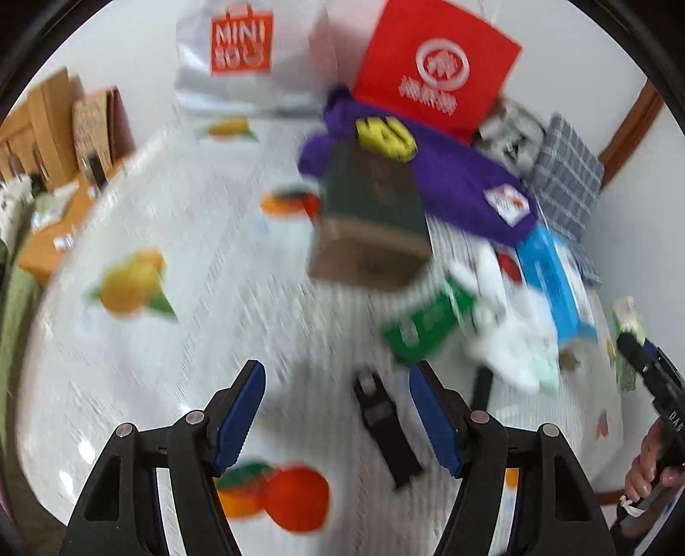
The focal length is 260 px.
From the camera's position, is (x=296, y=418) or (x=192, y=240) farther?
(x=192, y=240)

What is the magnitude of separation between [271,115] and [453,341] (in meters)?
0.37

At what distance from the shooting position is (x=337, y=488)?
0.14 m

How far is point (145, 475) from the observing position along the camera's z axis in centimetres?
5.2

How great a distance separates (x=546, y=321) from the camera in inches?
8.75

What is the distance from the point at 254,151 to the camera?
262mm

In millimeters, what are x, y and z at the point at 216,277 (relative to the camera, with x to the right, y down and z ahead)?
(-91, -15, 181)

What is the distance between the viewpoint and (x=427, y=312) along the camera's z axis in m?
0.21

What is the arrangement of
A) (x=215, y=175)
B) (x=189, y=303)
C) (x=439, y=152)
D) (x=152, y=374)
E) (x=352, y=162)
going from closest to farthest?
1. (x=152, y=374)
2. (x=189, y=303)
3. (x=352, y=162)
4. (x=215, y=175)
5. (x=439, y=152)

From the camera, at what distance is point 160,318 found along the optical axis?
154 mm

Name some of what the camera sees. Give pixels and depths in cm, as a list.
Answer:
- towel (454, 184): 33.5 cm
- cloth (193, 257): 18.4 cm
- green sachet (424, 325): 20.5 cm
- black clip (385, 428): 16.1 cm

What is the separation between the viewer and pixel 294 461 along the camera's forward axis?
138 millimetres

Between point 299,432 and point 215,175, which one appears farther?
point 215,175

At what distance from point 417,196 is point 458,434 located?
0.17 metres

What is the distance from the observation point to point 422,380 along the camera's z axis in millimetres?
99

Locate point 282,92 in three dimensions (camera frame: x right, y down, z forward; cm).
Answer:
(-7.5, -27.4, 26.7)

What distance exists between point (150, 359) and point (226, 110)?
346 millimetres

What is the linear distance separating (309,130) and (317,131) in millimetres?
11
